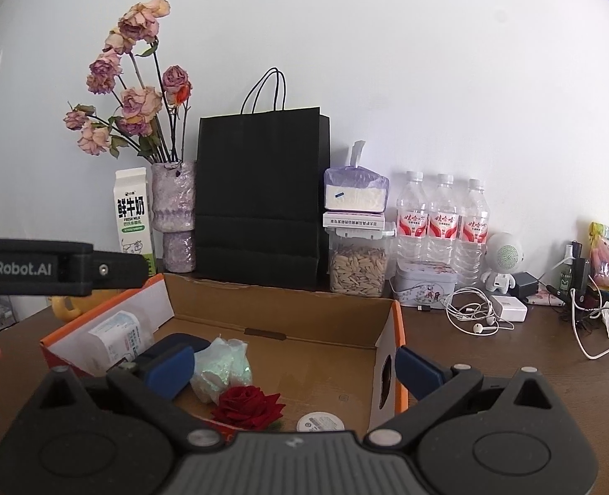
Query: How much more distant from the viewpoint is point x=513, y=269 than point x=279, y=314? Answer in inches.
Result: 4.9
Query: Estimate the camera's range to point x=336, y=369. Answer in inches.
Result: 13.0
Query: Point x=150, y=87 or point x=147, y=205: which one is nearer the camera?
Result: point x=150, y=87
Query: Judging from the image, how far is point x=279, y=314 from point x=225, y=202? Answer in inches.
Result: 11.0
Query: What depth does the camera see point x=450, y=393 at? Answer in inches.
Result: 2.7
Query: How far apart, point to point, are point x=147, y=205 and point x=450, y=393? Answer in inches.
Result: 25.2
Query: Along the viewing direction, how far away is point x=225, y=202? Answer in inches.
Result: 22.6
